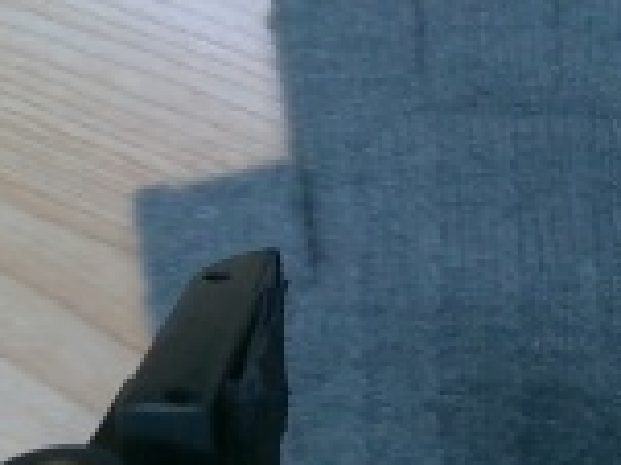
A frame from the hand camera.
From where the picture was taken, the spot at pixel (199, 67) is about 16.7 cm away.
The camera depth at the spot at pixel (532, 392) is 13.4 cm.
From the viewpoint of this photo, the grey-and-pink knitted fingerless glove at (540, 318) is 13.7 cm away.
Judging by eye, the spot at pixel (532, 438) is 13.2 cm from the camera.
The distance from the camera to the spot at pixel (244, 228) is 15.5 cm.
Compared with the spot at pixel (413, 355), the spot at pixel (236, 146) is farther from the lens by 2.3 cm.
The camera is separated from the spot at pixel (191, 261) by 15.7 cm.
